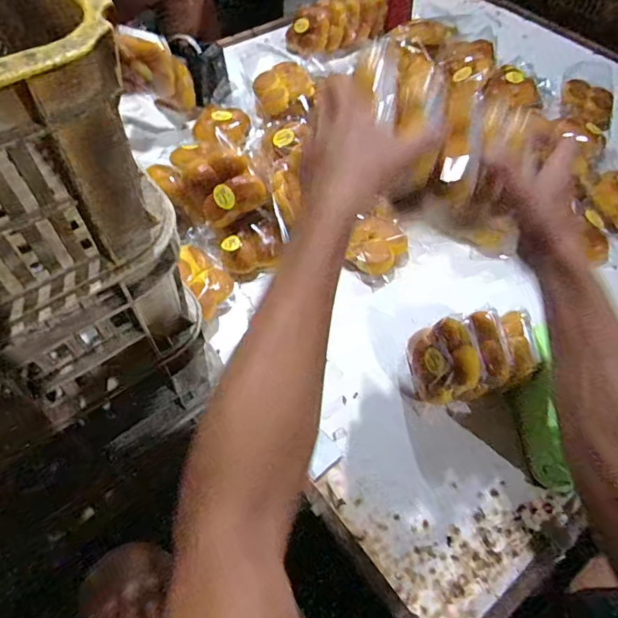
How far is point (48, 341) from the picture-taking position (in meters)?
0.330

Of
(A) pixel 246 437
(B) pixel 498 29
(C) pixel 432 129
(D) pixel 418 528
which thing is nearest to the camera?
(A) pixel 246 437

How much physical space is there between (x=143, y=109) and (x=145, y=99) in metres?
0.027

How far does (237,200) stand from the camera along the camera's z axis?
77.5 centimetres

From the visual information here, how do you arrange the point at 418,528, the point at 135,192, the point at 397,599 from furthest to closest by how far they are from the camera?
the point at 418,528 > the point at 397,599 > the point at 135,192

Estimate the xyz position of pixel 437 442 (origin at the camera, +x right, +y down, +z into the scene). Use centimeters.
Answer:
(17.6, 18.2, 64.8)

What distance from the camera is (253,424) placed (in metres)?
0.281

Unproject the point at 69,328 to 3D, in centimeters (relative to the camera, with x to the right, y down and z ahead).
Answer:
(-16.7, 1.4, 33.5)

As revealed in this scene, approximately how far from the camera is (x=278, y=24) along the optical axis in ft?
3.878

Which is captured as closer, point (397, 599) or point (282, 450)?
point (282, 450)

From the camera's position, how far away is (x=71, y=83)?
229mm

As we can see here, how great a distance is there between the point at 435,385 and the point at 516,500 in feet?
0.580

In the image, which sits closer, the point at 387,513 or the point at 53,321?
the point at 53,321

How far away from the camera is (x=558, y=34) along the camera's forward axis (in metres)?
1.251

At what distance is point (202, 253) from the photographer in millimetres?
753

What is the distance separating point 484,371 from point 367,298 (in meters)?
0.263

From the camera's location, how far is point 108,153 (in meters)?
0.275

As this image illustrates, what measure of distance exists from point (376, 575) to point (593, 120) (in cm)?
96.6

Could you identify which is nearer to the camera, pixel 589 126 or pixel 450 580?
pixel 450 580

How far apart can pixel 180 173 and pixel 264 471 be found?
23.89 inches

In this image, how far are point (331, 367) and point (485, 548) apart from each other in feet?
1.000

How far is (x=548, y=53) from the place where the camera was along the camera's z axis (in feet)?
4.181

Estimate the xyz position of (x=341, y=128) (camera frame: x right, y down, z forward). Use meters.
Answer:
(0.025, -0.139, 0.367)
